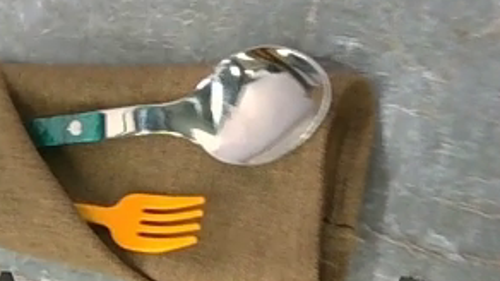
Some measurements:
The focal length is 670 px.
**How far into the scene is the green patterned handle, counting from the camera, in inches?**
Close to 10.7 in.

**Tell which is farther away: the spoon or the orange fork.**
The orange fork is the more distant one.

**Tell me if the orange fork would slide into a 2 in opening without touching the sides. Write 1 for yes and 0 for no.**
1

